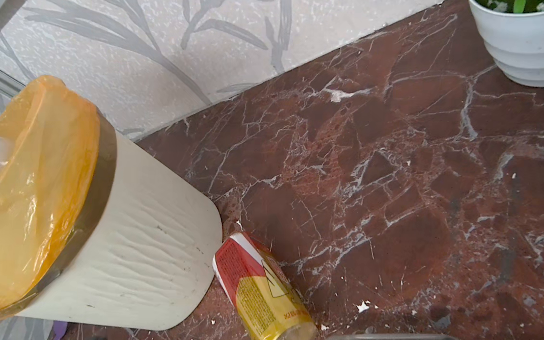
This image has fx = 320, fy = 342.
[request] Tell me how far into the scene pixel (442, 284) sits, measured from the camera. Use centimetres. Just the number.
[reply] 32.0
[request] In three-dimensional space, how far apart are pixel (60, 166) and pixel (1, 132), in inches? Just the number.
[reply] 9.1
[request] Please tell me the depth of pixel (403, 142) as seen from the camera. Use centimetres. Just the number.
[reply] 41.1
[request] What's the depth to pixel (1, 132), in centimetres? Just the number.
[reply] 45.6
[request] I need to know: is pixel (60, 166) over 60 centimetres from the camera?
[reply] No
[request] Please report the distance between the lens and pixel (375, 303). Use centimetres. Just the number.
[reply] 34.8
